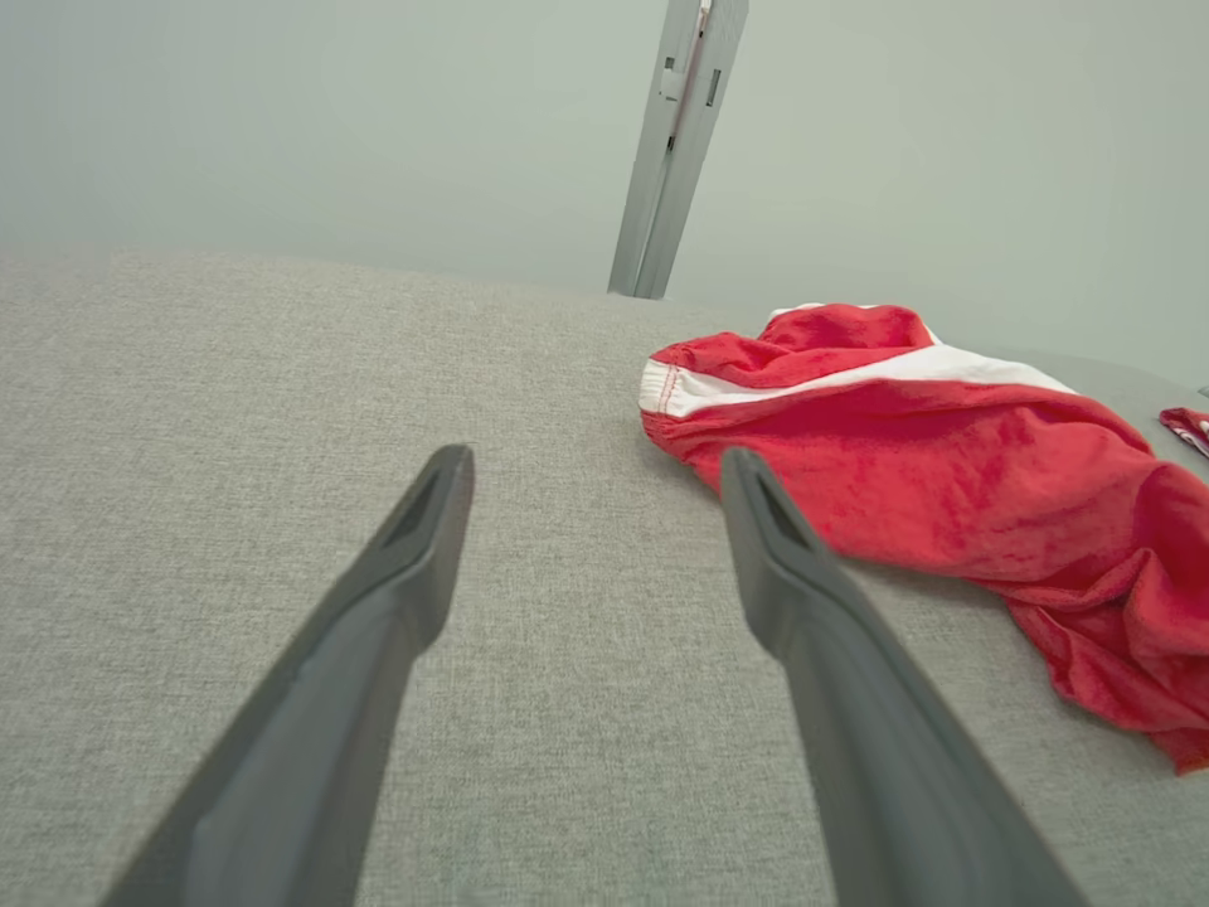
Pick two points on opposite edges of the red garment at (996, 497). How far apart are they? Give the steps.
Real span ≈ 8.7 cm
Endpoints: (950, 574), (1065, 387)
Span in pixels = √((1065 − 950)² + (574 − 387)²) = 220 px
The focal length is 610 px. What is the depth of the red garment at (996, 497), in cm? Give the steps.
Distance from the camera = focal length × real span ÷ span in pixels = 610 × 8.7 ÷ 220 = 24.1 cm
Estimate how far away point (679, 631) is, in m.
0.22
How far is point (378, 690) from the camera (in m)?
0.07
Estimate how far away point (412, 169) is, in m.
0.66
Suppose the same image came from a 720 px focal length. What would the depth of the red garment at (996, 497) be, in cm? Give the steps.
Distance from the camera = focal length × real span ÷ span in pixels = 720 × 8.7 ÷ 220 = 28.5 cm
